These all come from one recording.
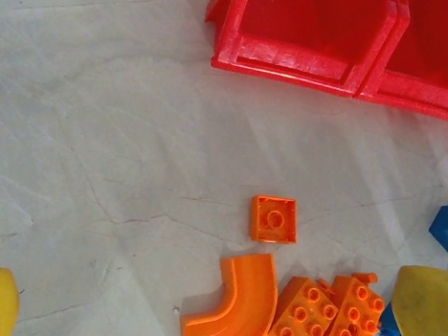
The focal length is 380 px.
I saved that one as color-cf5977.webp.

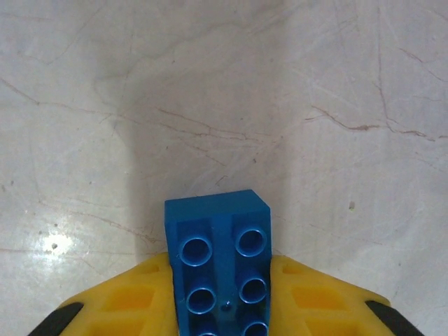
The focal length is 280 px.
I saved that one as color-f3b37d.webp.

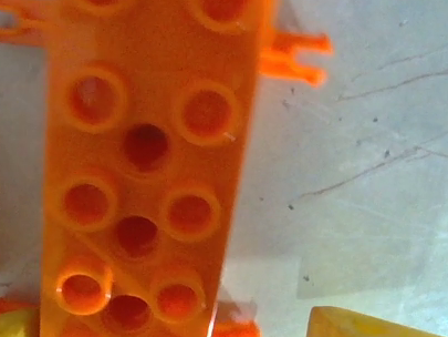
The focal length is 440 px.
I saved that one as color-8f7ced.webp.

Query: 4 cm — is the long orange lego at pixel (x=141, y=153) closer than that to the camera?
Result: no
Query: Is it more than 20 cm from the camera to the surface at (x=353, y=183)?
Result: no
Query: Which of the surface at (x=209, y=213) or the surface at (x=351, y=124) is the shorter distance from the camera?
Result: the surface at (x=209, y=213)
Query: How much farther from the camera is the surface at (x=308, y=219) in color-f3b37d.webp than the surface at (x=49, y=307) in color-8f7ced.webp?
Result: 3 cm
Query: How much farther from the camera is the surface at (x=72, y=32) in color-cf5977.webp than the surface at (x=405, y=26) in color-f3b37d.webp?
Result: 15 cm
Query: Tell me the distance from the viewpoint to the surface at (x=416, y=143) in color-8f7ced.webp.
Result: 9 cm
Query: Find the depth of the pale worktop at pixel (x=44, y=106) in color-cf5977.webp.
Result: 24 cm
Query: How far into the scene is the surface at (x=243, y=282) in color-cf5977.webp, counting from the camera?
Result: 25 cm
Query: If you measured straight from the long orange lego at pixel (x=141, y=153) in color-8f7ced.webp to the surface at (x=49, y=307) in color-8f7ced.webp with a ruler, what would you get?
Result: 3 cm
